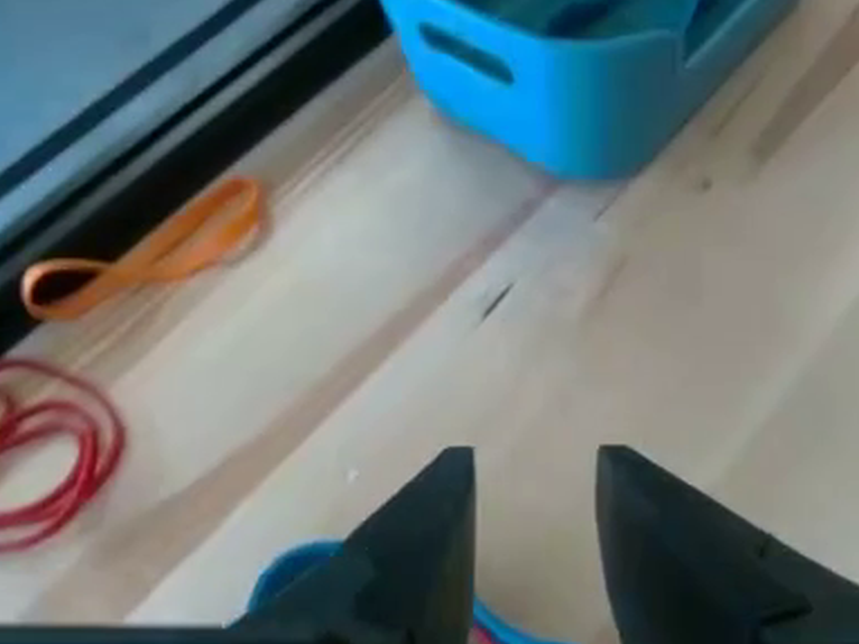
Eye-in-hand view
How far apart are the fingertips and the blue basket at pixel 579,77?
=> I estimate 109 mm.
